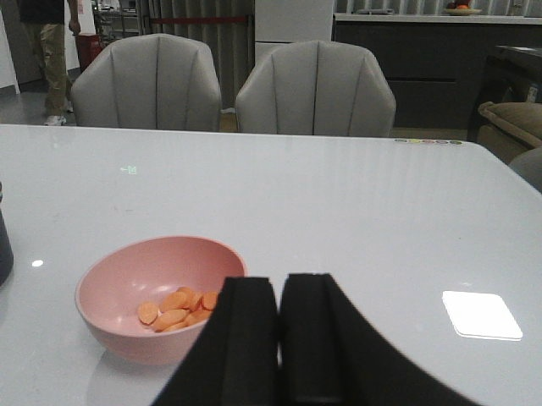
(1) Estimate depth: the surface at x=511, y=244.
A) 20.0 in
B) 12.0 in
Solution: A)
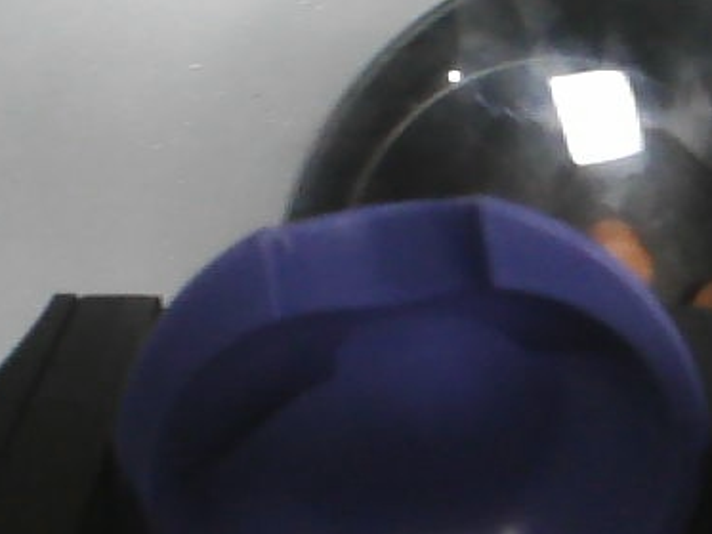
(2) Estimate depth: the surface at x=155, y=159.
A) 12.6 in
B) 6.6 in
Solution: A)
